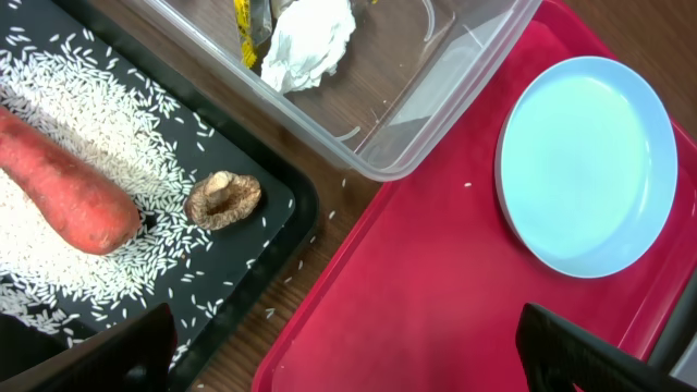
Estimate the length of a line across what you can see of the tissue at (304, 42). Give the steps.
Real size ≈ 4.5 cm
Edge pixels: (276, 30), (340, 57)
Size in pixels = √((340 - 276)² + (57 - 30)²) = 69 px
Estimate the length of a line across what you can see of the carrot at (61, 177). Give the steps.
Real size ≈ 3.3 cm
Edge pixels: (39, 209), (76, 158)
Size in pixels = √((76 - 39)² + (209 - 158)²) = 63 px
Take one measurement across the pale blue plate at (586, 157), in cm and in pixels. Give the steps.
Real size ≈ 18.9 cm
Edge pixels: (587, 57), (587, 277)
Size in pixels = 277 - 57 = 220 px
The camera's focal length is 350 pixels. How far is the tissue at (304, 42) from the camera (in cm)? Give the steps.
Depth = focal length · real size / size in pixels = 350 · 4.5 / 69 = 22.8 cm
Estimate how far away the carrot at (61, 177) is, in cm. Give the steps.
Depth = focal length · real size / size in pixels = 350 · 3.3 / 63 = 18.3 cm
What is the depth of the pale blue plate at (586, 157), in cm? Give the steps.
Depth = focal length · real size / size in pixels = 350 · 18.9 / 220 = 30.1 cm
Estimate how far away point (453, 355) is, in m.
0.287
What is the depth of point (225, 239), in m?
0.241
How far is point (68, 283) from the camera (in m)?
0.218
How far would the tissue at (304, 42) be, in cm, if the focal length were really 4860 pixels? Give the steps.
Depth = focal length · real size / size in pixels = 4860 · 4.5 / 69 = 317.0 cm
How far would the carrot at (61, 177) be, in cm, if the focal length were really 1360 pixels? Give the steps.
Depth = focal length · real size / size in pixels = 1360 · 3.3 / 63 = 71.2 cm
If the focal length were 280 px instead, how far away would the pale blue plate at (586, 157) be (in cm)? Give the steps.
Depth = focal length · real size / size in pixels = 280 · 18.9 / 220 = 24.1 cm
